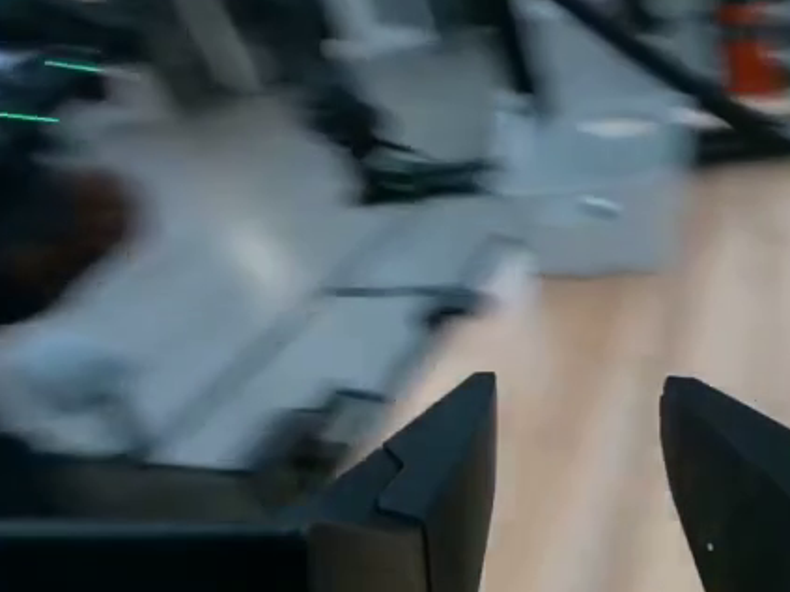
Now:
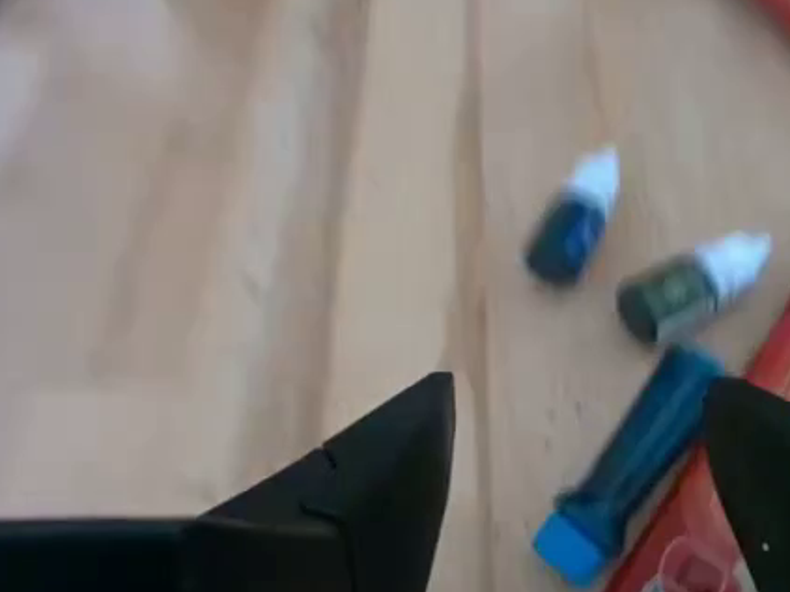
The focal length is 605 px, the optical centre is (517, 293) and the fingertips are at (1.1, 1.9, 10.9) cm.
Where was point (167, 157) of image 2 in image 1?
[532, 449]
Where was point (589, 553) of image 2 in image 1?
out of view
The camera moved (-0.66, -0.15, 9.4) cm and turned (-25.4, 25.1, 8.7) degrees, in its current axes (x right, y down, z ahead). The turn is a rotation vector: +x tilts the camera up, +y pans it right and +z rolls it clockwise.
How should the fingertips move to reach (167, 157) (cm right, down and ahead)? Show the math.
Same point in image 1: (532, 449)
Lens distortion: small
With the camera's turn undone = (532, 449) rotated by (25.4, -25.1, -8.7) degrees = (254, 192)
Shift in x = 254 - 167 = 87 px
Pixels from centre = 254 - 517 = -263 px
Depth = (focal length * move right - pixels from centre * move ahead) / shift = (605 * (-0.66) - (-263) * 9.4) / 87 = (-399.3 - (-2472.2)) / 87 = 2072.9 / 87 = 23.8 cm
Right of the camera: about -14.0 cm
Down from the camera: about -5.4 cm
Offset = (right, down, depth) - fingertips = (-14.0, -5.4, 23.8) - (1.1, 1.9, 10.9) = (-15.1, -7.3, 12.9) cm
Between the fingers? no
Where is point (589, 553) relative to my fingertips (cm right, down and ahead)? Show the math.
Same point in image 1: out of view, so can't triangulate
Estimated depth: about 14.0 cm
Right of the camera = (x - centre x) * depth / focal length = (589 - 517) * 14.0 / 605 = 1.7 cm
Down from the camera = (y - centre y) * depth / focal length = (553 - 293) * 14.0 / 605 = 6.0 cm
Offset = (right, down, depth) - fingertips = (1.7, 6.0, 14.0) - (1.1, 1.9, 10.9) = (0.6, 4.1, 3.1) cm
Between the fingers? no
